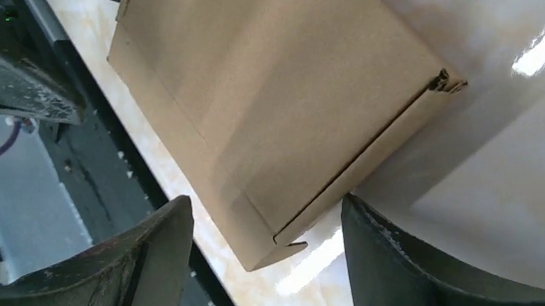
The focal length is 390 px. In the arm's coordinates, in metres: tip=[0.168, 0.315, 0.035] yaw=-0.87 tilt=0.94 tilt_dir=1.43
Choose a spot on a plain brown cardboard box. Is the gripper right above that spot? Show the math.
Plain brown cardboard box: pixel (278, 80)
Where the gripper would land: (267, 203)
Error right in the image ≈ 0.010 m
Error up in the image ≈ 0.047 m
Image right, in the arm's axes = (cos(yaw), sin(yaw)) = (cos(-0.87), sin(-0.87)) = (0.645, -0.764)
Image up, in the arm's axes = (-sin(yaw), cos(yaw)) = (0.764, 0.645)
Move = error right × image right + error up × image up = 0.010 × (0.645, -0.764) + 0.047 × (0.764, 0.645) = (0.042, 0.023) m
Goal = tip + move = (0.168, 0.315) + (0.042, 0.023) = (0.210, 0.338) m
Length of the move = √(0.042² + 0.023²) = 0.048 m
Lined up (within 0.02 m)? 0.048 ≥ 0.02, so no
